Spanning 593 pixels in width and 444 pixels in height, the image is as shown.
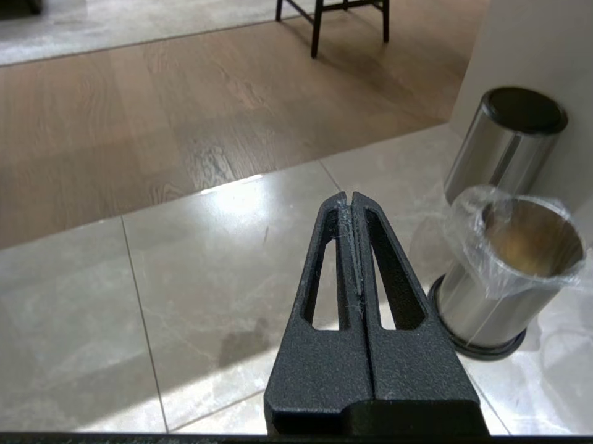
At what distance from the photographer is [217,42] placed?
187.5 centimetres

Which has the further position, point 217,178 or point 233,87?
point 233,87

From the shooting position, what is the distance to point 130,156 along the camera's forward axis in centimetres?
132.3

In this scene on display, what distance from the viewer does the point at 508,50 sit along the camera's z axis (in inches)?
43.43

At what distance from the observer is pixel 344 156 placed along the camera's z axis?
4.347 ft

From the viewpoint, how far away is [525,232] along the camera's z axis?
0.798 m

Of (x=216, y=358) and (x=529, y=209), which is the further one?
(x=216, y=358)

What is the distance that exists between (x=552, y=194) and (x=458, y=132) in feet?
1.434

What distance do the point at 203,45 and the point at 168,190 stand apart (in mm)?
952

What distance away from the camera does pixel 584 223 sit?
3.292 ft

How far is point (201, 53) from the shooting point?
1.808 meters

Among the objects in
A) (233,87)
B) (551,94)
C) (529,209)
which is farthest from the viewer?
(233,87)

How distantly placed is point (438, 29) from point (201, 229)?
162.9cm

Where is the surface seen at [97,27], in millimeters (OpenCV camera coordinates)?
(-942, -927, 1956)

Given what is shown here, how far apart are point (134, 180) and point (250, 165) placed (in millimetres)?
354

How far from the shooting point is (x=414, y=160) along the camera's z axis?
4.312 feet

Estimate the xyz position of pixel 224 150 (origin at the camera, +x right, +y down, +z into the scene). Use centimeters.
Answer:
(-23.8, -23.6, 134.9)
